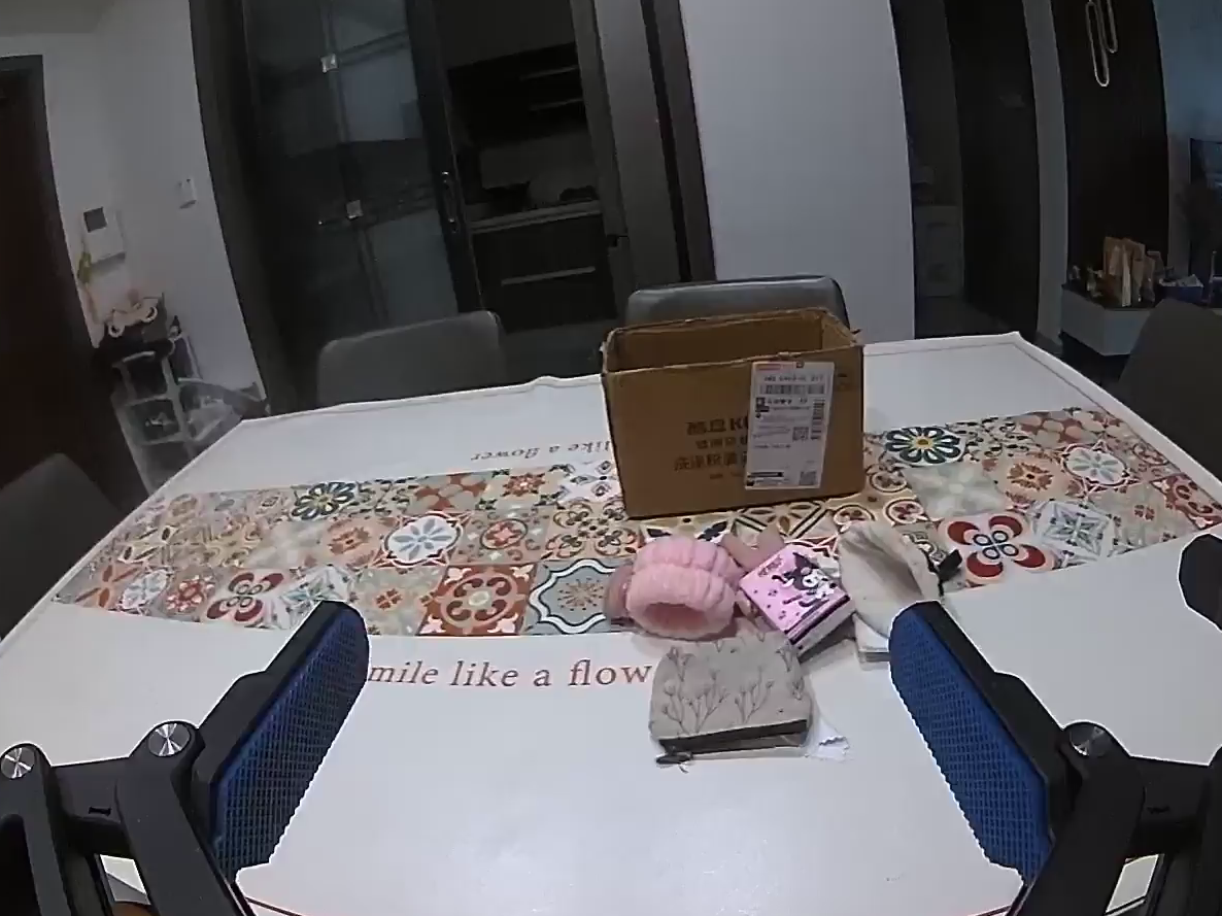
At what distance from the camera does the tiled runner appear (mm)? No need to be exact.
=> 594
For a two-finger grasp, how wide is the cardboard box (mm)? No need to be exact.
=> 229
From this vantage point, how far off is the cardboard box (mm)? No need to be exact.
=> 562
